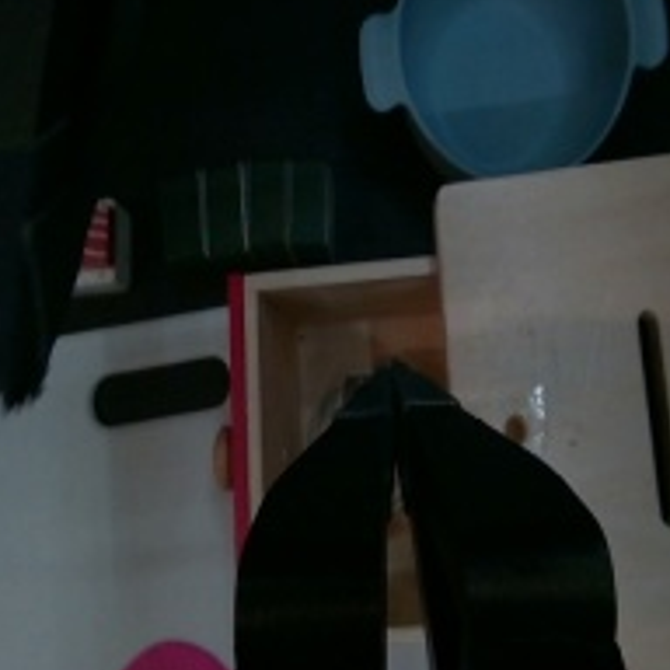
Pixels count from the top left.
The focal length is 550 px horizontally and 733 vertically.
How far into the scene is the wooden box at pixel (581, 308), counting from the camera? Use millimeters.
214

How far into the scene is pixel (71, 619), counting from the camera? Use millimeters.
314

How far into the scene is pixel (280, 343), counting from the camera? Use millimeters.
279

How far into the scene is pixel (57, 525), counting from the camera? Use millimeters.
322

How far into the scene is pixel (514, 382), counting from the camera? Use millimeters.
212

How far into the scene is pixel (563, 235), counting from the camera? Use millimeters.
219

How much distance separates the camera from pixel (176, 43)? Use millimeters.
358

